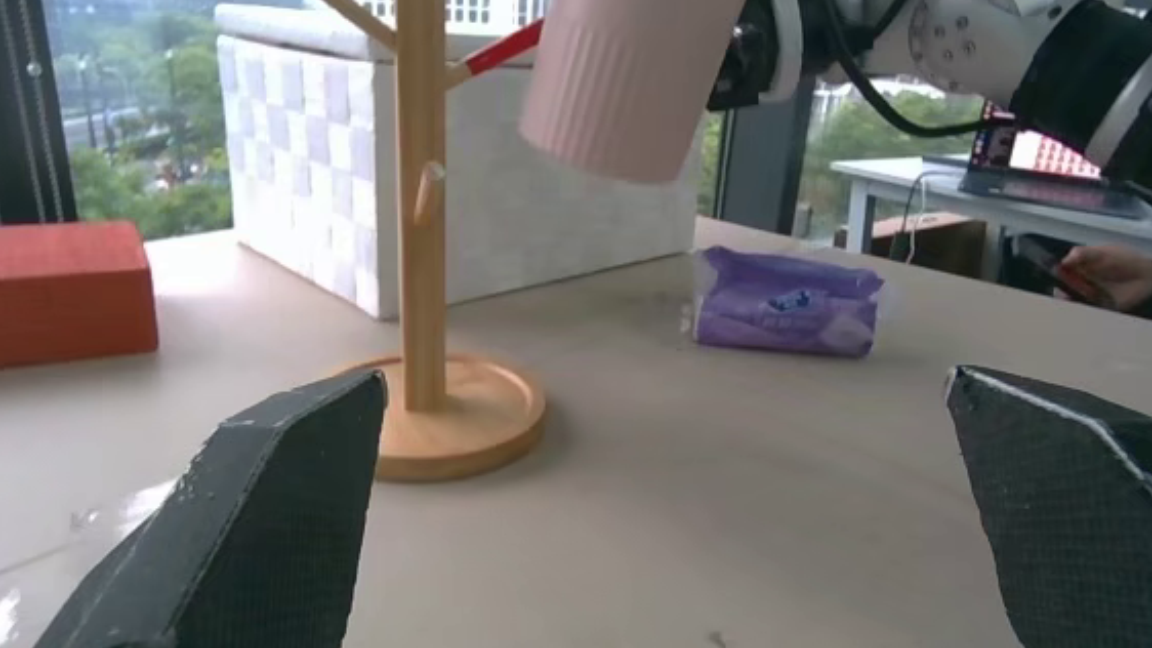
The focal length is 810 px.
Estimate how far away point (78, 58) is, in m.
0.75
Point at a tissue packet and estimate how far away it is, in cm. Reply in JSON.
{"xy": [755, 302], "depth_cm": 51.1}
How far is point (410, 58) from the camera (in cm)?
32.2
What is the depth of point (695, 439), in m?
0.41
